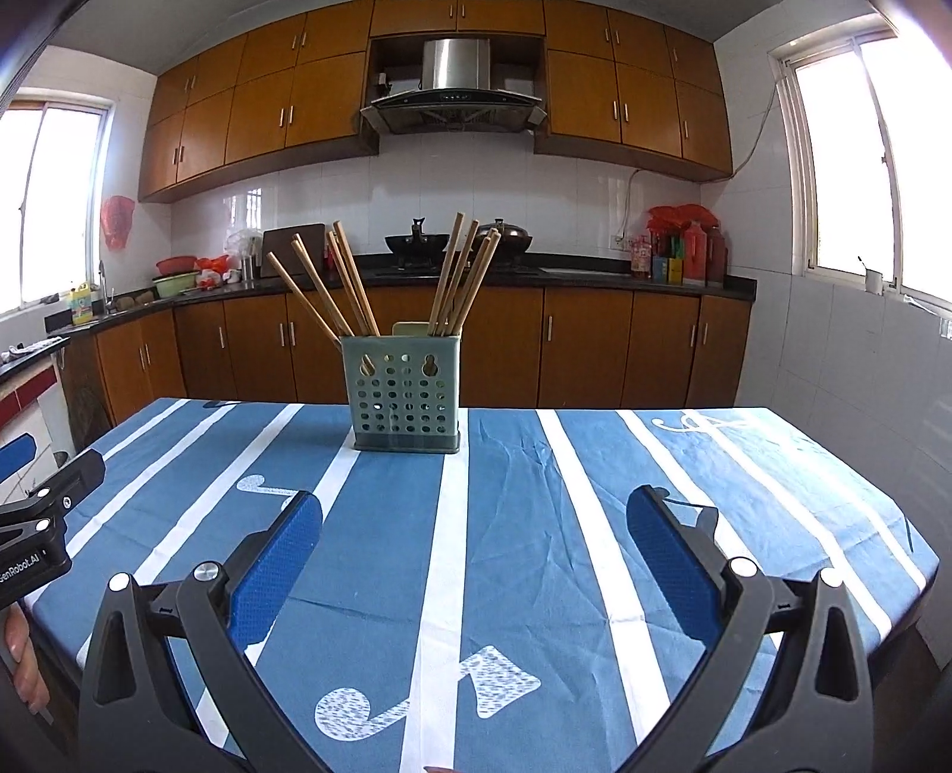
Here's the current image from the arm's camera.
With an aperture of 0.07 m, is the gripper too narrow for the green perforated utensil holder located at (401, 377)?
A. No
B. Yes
B. Yes
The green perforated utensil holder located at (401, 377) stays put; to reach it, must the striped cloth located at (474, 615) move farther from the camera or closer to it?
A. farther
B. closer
A. farther
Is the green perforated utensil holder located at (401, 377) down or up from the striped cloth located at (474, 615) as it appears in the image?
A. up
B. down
A. up
